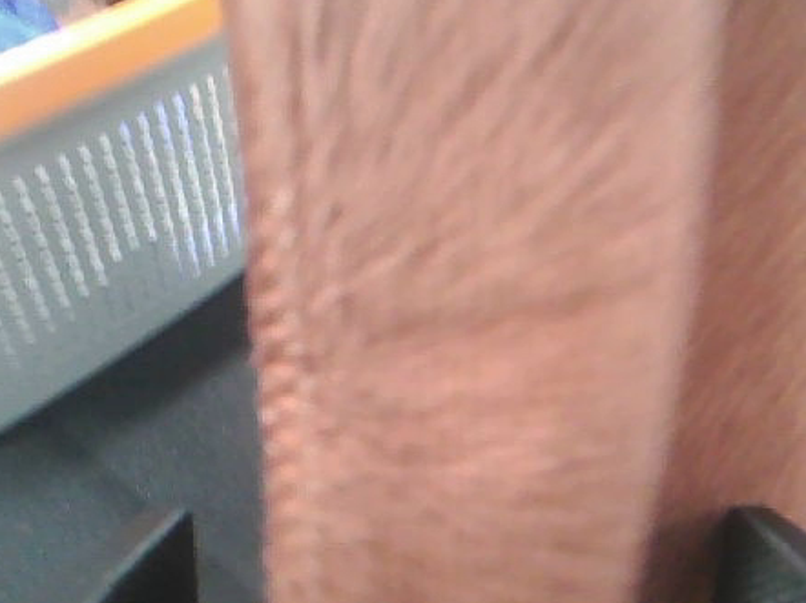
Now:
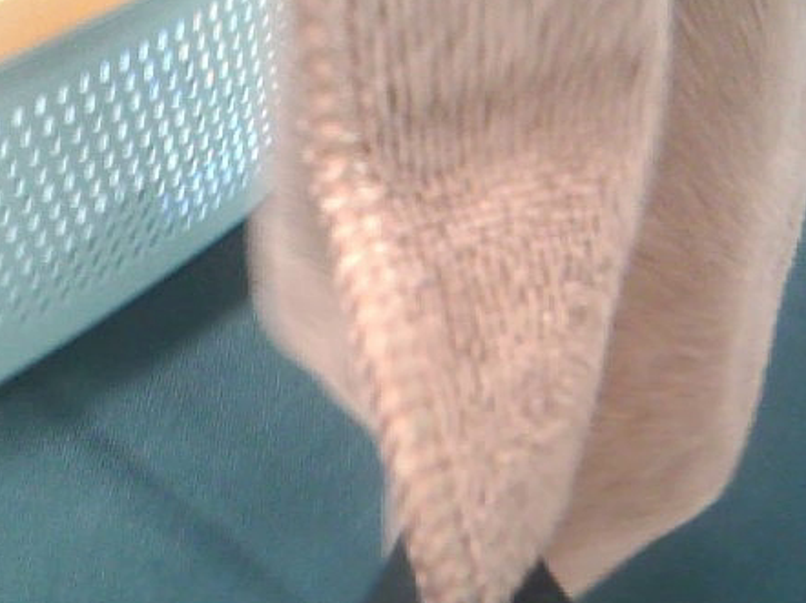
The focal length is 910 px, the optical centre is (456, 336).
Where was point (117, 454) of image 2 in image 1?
[123, 492]
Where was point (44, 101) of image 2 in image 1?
[62, 160]
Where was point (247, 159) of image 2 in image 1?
hidden
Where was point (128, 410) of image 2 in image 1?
[135, 449]
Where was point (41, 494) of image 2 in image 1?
[49, 530]
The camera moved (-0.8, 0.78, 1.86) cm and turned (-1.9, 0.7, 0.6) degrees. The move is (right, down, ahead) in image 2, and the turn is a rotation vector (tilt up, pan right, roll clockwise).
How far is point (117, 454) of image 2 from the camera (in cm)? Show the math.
Same point in image 1: (123, 492)
Lens distortion: small
With the camera's turn undone = (123, 492) rotated by (1.9, -0.7, -0.6) degrees = (114, 465)
Shift in y = 465 - 454 = 11 px
Pixels from centre = 465 - 336 = 129 px
Depth = (focal length * move down - pixels from centre * move ahead) / shift = (910 * 0.78 - 129 * 1.86) / 11 = (709.8 - 239.94) / 11 = 469.86 / 11 = 42.7 cm
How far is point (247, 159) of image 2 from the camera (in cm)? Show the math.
Same point in image 1: hidden, so can't triangulate
Depth: about 47.9 cm
